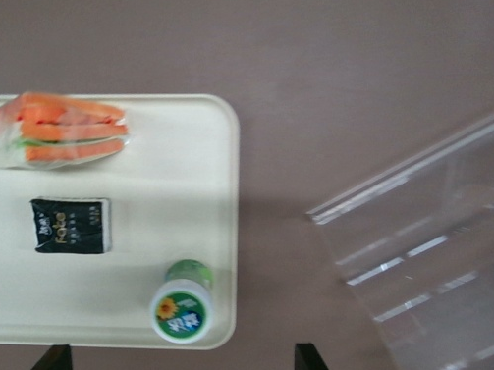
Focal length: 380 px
### Should a centred tool travel away from or towards the left side of the frame to grab the small black packet at (71, 226)?
towards

### If the green gum at (184, 308) and the wrapped sandwich at (54, 129) swapped places, which one would move rightward in the picture, the wrapped sandwich at (54, 129) or the green gum at (184, 308)?
the wrapped sandwich

### In image coordinates where x increases rightward, what sign, positive or negative, does the horizontal displacement from the small black packet at (71, 226) to the green gum at (184, 308) have?
positive

### If the left half of the photo were blacked out, could you still see the wrapped sandwich at (54, 129)?
no

